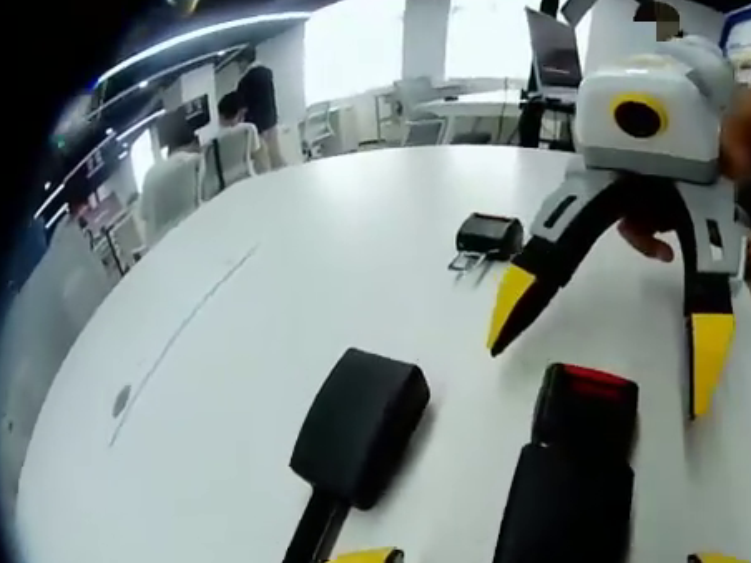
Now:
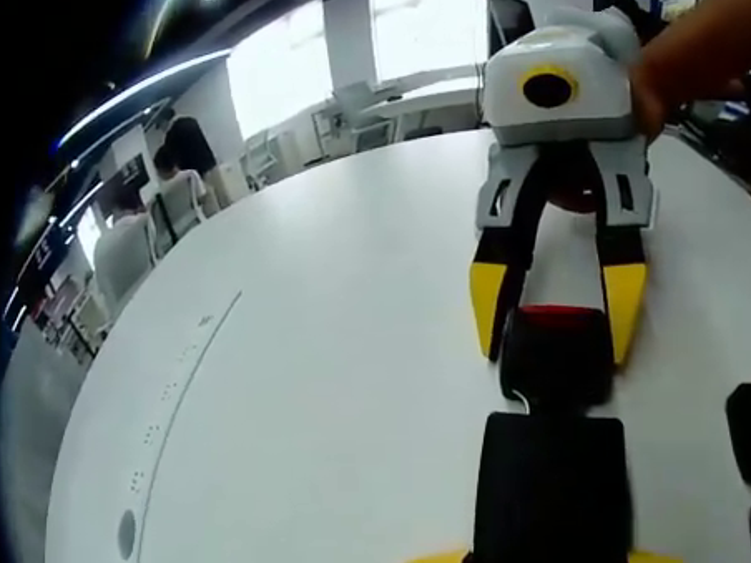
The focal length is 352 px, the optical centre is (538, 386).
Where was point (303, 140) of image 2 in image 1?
[362, 119]
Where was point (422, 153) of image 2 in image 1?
[438, 159]
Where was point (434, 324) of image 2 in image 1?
[371, 289]
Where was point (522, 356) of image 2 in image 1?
moved
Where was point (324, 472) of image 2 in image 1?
[266, 367]
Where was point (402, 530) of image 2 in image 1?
[292, 407]
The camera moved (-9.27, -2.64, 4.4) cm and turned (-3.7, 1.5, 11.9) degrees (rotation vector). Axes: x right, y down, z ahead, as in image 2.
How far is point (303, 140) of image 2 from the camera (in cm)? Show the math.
Same point in image 1: (362, 119)
Lens distortion: too large to triangulate
Estimated depth ≈ 269.7 cm
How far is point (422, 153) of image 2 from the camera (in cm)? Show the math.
Same point in image 1: (438, 159)
Lens distortion: too large to triangulate
Estimated depth ≈ 42.3 cm
